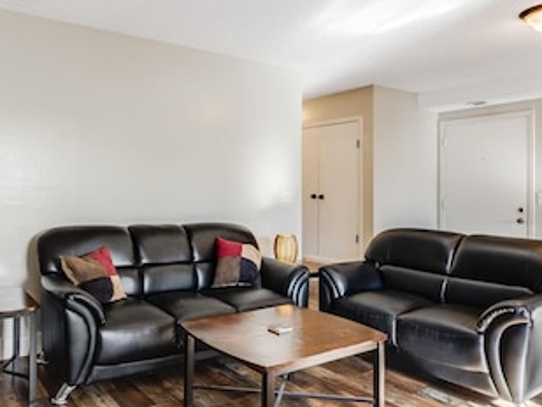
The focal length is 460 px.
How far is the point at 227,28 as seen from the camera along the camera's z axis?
3687 mm

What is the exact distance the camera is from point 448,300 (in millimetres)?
3700

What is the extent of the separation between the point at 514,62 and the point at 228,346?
425cm

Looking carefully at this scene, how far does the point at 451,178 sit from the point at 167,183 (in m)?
4.17

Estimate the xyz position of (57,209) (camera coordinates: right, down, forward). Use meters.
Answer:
(-1.65, 0.05, 3.31)

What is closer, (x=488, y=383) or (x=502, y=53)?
(x=488, y=383)

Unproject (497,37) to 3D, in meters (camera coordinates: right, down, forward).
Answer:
(1.80, -1.38, 4.15)

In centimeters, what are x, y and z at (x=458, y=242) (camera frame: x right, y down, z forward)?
(136, 29, 385)

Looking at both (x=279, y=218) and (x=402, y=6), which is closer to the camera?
(x=402, y=6)

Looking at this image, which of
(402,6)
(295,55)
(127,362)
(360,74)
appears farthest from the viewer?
(360,74)

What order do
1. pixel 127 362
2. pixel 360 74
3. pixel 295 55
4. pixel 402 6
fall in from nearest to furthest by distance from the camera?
pixel 127 362, pixel 402 6, pixel 295 55, pixel 360 74

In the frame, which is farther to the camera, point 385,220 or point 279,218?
point 385,220

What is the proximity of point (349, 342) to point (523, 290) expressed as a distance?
1.57 meters

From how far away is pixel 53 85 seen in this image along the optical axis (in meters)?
3.26

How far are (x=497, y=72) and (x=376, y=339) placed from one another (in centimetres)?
396

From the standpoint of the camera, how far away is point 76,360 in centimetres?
248

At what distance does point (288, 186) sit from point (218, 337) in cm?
278

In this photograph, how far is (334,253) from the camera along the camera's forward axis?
259 inches

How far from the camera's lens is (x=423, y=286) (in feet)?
12.6

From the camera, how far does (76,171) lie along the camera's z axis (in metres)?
3.41

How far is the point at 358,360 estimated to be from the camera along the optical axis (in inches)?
140

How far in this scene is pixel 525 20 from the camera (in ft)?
11.7

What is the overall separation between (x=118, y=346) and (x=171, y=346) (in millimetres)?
338
